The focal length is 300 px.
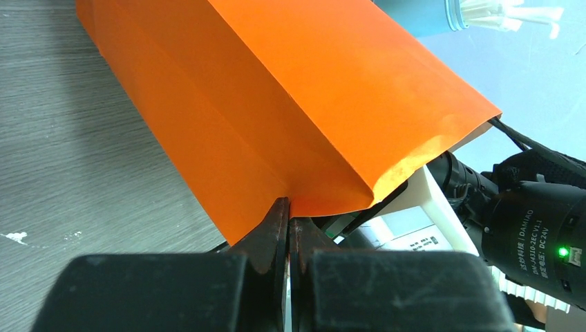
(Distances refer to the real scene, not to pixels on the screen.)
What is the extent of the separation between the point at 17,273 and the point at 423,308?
307 mm

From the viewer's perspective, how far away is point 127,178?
281mm

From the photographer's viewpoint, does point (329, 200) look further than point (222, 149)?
No

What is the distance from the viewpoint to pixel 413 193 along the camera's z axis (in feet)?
0.434

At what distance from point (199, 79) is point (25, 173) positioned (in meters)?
0.183

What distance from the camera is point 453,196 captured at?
176 mm

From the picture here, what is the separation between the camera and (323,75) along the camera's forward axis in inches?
4.70

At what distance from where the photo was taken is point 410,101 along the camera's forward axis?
120mm

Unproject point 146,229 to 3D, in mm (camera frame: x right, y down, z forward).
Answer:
(-147, 62, 299)

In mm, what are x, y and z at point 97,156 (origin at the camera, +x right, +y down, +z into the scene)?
(-172, -10, 261)

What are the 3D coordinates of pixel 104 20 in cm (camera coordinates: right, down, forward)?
(-13.1, -10.3, 20.6)

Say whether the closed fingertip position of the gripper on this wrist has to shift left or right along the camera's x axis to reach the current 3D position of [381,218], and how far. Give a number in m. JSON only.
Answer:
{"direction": "right", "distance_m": 0.039}

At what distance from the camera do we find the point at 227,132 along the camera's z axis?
14.8 centimetres

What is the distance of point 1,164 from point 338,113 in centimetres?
25.4

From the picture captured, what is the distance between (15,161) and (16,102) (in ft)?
0.145

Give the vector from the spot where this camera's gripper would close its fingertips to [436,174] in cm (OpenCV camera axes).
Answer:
(8.8, -1.4, 2.7)

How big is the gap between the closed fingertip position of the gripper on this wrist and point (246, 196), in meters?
0.023

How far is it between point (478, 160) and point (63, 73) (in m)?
0.840

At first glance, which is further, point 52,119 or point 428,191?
point 52,119

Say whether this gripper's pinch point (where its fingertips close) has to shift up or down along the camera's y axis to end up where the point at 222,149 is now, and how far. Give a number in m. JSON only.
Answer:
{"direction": "up", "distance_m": 0.027}

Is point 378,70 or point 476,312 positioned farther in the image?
point 378,70

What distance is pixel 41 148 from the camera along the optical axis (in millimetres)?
232

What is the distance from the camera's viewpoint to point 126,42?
196 mm

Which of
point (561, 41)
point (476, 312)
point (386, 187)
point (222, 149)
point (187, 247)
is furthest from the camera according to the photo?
point (561, 41)

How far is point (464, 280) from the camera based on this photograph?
0.032 m

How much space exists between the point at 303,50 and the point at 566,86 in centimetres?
73.7

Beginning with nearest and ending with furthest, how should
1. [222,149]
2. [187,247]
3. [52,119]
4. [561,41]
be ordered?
[222,149], [52,119], [187,247], [561,41]
